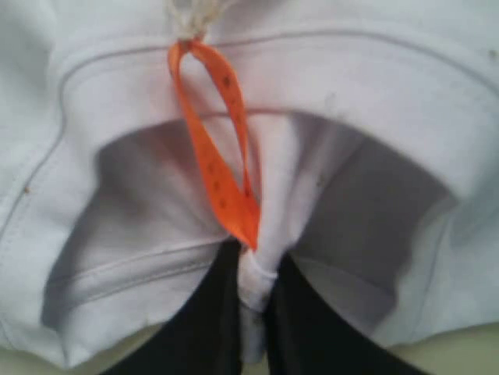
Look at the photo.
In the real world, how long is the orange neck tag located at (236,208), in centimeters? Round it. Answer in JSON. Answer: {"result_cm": 6}
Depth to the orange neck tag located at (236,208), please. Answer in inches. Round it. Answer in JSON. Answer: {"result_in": 4}
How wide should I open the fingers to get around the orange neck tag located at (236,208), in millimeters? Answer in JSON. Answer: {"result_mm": 15}
